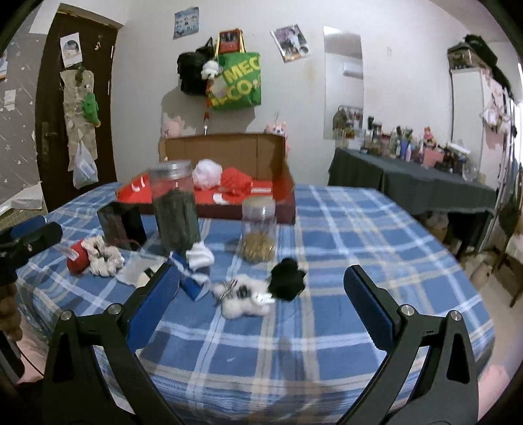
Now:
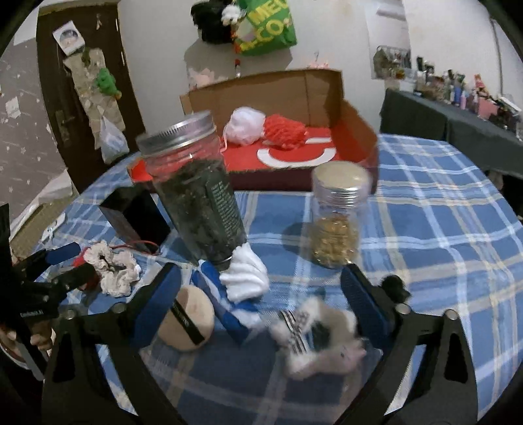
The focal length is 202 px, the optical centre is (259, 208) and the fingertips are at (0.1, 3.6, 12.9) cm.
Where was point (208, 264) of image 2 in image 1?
[176, 255]
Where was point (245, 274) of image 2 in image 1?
[201, 251]
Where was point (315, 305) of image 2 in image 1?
[242, 276]
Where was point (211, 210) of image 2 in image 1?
[184, 218]
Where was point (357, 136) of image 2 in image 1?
[286, 186]
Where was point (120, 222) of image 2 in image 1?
[113, 224]
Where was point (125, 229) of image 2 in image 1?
[117, 229]
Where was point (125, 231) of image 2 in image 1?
[115, 232]
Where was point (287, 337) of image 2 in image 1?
[224, 291]
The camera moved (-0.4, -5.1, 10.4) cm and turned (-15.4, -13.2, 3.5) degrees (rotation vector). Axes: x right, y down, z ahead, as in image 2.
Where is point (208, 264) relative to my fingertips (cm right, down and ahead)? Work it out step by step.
Same point in image 1: (176, 255)
Lens distortion: small
Corrected for the turn = (176, 255) rotated by (15.4, 13.2, -3.5) degrees = (229, 202)
Shift in y = 202 - 264 = -62 px
Pixels from centre = 202 - 208 = -6 px
Depth = (focal length · move down - pixels from centre · move ahead) / shift = (202 · (-5.1) - (-6) · 10.4) / (-62) = (-1030.2 - (-62.4)) / (-62) = -967.8 / (-62) = 15.6 cm
Right of the camera ≈ -4.2 cm
Down from the camera ≈ 4.6 cm
Offset = (right, down, depth) - fingertips = (-4.2, 4.6, 15.6) - (0.1, 3.6, 12.9) = (-4.3, 1.0, 2.7) cm
Would closing now pinch that exact spot? no
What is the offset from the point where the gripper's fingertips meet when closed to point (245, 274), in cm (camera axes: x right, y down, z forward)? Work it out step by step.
Same point in image 1: (201, 251)
Lens distortion: small
Corrected for the turn = (201, 251) rotated by (15.4, 13.2, -3.5) degrees = (251, 197)
Shift in y = 197 - 274 = -77 px
Pixels from centre = 197 - 208 = -11 px
Depth = (focal length · move down - pixels from centre · move ahead) / shift = (202 · (-5.1) - (-11) · 10.4) / (-77) = (-1030.2 - (-114.4)) / (-77) = -915.8 / (-77) = 11.9 cm
Right of the camera = (x - centre x) · depth / focal length = (245 - 259) · 11.9 / 202 = -0.8 cm
Down from the camera = (y - centre y) · depth / focal length = (274 - 208) · 11.9 / 202 = 3.9 cm
Offset = (right, down, depth) - fingertips = (-0.8, 3.9, 11.9) - (0.1, 3.6, 12.9) = (-0.9, 0.3, -1.0) cm
Would closing now pinch that exact spot? yes
